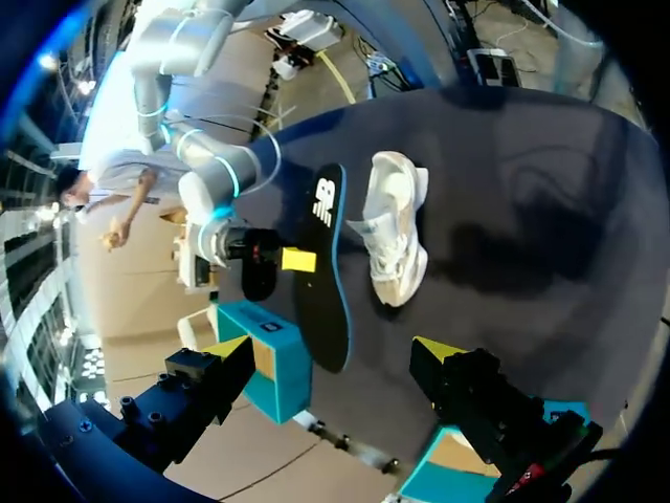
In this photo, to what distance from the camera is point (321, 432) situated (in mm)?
1598

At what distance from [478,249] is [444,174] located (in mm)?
159

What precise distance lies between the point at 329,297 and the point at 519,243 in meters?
0.345

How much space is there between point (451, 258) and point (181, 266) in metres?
2.086

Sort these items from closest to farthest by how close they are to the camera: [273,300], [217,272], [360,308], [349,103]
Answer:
1. [360,308]
2. [273,300]
3. [349,103]
4. [217,272]

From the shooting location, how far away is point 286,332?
0.584 metres

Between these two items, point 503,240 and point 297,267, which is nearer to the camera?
point 297,267

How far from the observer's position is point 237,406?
1690 mm

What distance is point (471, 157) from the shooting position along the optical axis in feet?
1.094

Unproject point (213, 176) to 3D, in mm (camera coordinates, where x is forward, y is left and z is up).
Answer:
(366, 234, 156)

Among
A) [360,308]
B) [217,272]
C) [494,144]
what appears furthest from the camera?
[217,272]

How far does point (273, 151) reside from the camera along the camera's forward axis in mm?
706

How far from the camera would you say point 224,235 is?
34.8 centimetres

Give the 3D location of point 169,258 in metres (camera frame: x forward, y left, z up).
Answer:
(1.814, 1.678, -0.015)

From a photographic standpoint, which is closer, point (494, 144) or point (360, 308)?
point (494, 144)

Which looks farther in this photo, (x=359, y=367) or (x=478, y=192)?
(x=359, y=367)

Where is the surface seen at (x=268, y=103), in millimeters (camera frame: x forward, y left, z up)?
(2054, 754, 1793)

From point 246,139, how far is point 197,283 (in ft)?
5.171

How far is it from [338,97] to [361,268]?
161.4 cm

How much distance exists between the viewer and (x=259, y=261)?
29.2 cm

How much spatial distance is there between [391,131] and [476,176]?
21.9 cm

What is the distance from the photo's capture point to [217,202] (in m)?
0.387

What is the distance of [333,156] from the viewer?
0.541 metres
